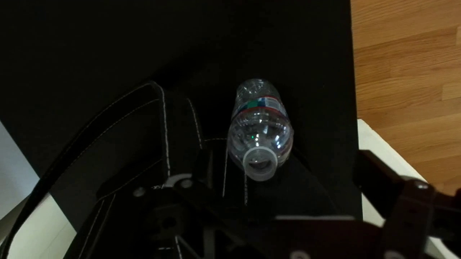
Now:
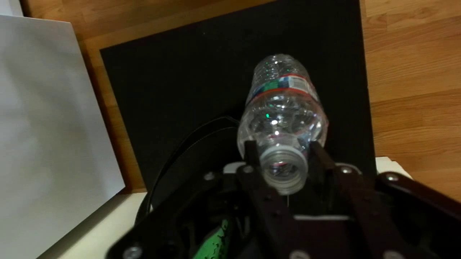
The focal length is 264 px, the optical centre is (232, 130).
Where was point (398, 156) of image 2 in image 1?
[365, 113]
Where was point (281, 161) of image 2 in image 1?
moved
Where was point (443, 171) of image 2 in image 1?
[408, 124]
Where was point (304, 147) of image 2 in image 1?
moved
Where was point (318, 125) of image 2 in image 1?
moved
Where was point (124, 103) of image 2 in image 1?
out of view
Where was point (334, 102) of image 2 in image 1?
[305, 53]
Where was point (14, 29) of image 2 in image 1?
out of view
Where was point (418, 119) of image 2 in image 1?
[387, 70]
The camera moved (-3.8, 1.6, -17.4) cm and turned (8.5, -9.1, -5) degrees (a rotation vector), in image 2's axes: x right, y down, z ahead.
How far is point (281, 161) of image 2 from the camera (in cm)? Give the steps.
In image 1: it moved, so can't triangulate
Depth by eye ≈ 16.4 cm
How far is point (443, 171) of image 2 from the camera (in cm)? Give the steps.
In image 1: (408, 124)
Lens distortion: small
Corrected for the turn = (408, 124) rotated by (-8.5, 9.1, 5) degrees = (477, 185)
Disparity in x = 477 − 443 = 34 px
Pixels from centre = 477 − 232 = 245 px
Depth = (focal length × move right − pixels from centre × move ahead) ÷ disparity = (264 × (-3.8) − 245 × (-17.4)) ÷ 34 = (-1003.2 − (-4263)) ÷ 34 = 3259.8 ÷ 34 = 95.9 cm
